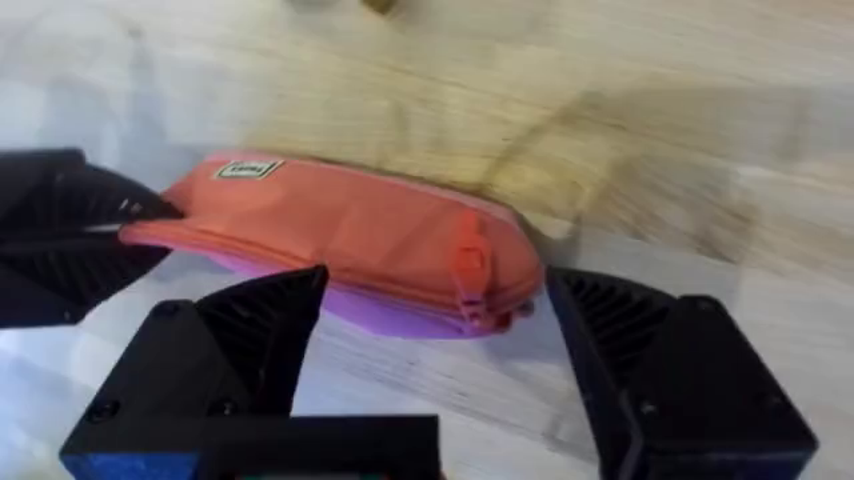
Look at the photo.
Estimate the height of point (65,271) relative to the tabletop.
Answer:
It's 10.7 cm up.
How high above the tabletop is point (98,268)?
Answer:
It's 9.7 cm up.
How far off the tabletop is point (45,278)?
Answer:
It's 11.3 cm up.
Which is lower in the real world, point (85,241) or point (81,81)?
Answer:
Point (81,81) is lower.
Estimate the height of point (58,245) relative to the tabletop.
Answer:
It's 10.9 cm up.
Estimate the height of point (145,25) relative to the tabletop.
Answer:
It's 0.0 cm up.
